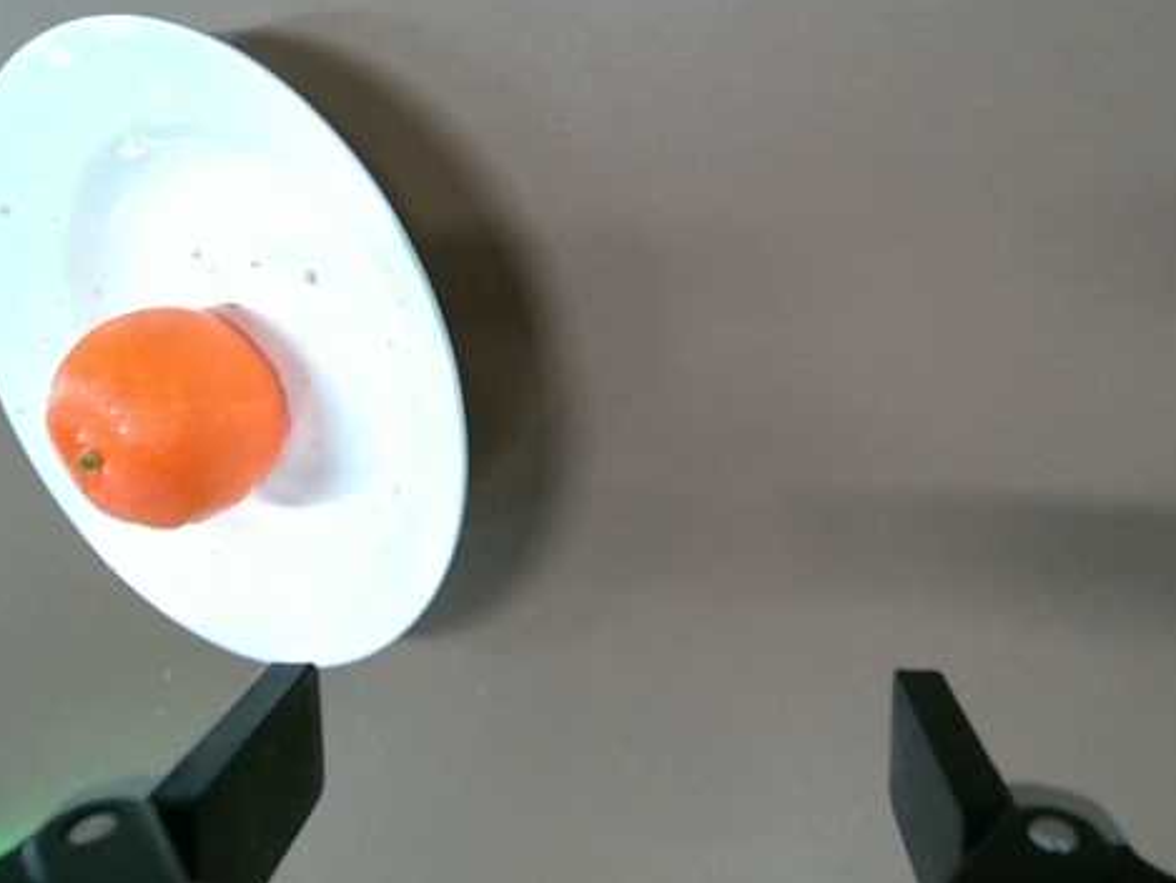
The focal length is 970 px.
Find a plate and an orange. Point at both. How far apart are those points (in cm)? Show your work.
Plate: pixel (146, 156), depth ≈ 33.4 cm
Orange: pixel (169, 415), depth ≈ 31.1 cm
Difference in the image plane ≈ 9.0 cm
Depth difference = 33.4 − 31.1 = 2.3 cm
Straight-line distance = √(difference in the image plane² + depth difference²) = √(9.0² + 2.3²) = 9.3 cm
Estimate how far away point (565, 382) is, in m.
0.300
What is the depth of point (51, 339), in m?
0.372
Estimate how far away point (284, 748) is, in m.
0.136
